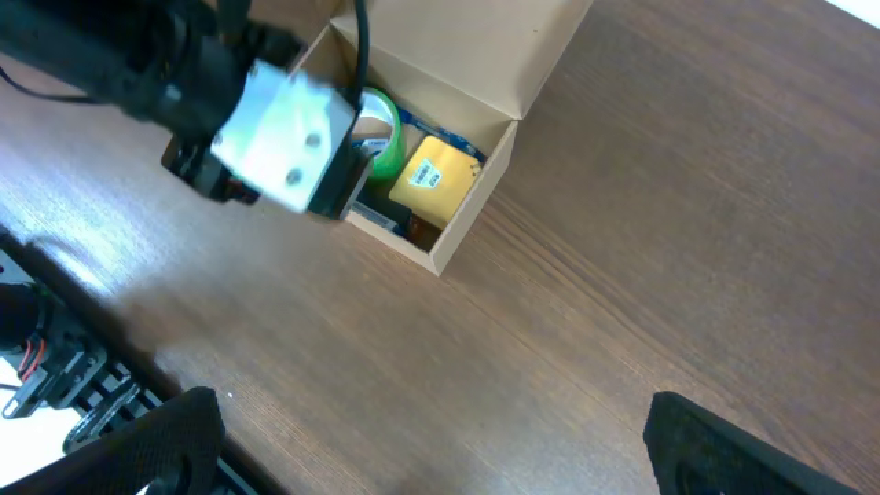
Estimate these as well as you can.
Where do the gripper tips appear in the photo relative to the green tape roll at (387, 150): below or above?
below
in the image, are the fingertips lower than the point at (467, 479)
no
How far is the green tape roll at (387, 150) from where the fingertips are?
13.7in
